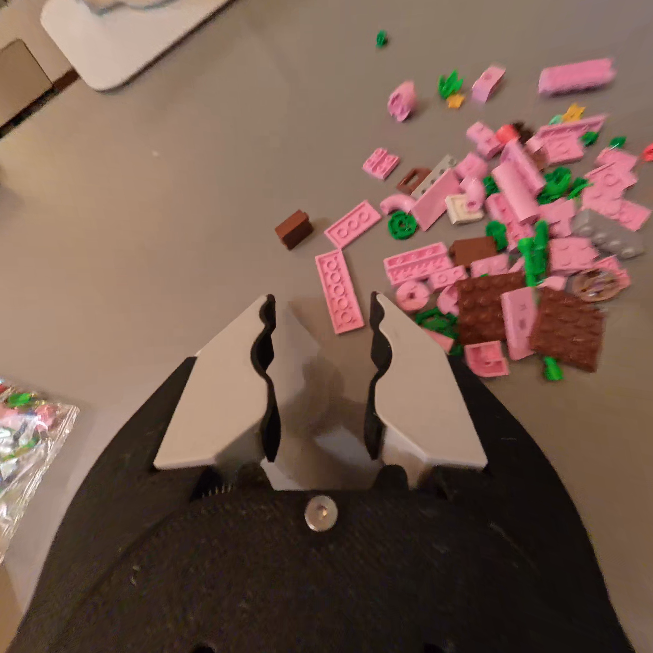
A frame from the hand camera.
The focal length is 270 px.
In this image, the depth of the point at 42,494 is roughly 16.1 cm.
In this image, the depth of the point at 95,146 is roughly 22.0 cm.
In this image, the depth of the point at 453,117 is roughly 17.2 cm.
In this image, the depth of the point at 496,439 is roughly 6.7 cm.
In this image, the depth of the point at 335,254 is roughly 16.0 cm.
